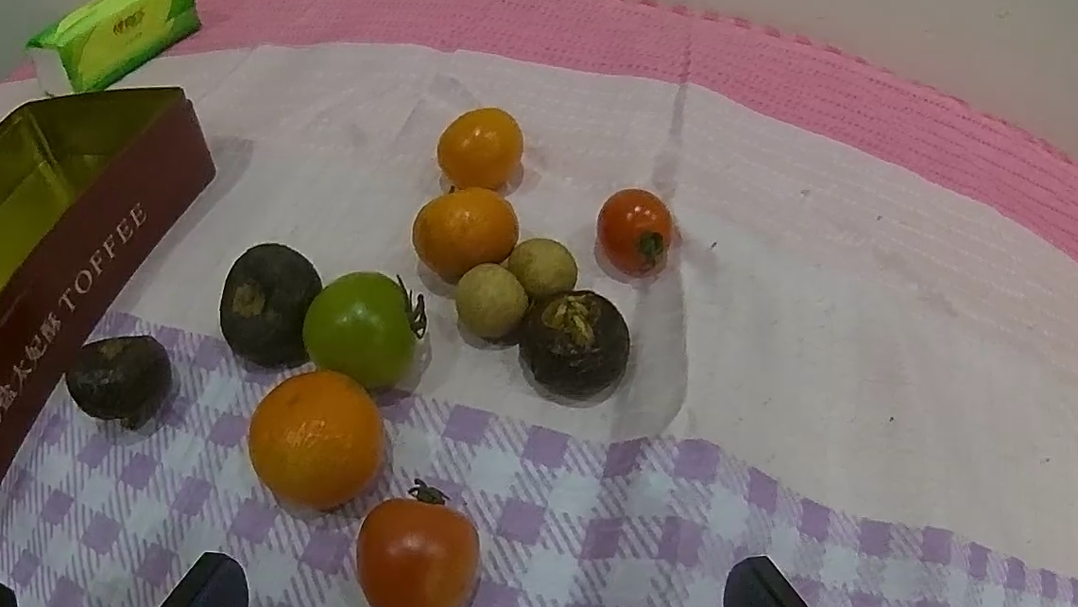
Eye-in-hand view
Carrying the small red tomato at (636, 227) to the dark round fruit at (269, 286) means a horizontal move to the left in the frame.
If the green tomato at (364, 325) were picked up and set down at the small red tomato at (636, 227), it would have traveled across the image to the right.
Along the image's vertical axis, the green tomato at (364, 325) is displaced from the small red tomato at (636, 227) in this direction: down.
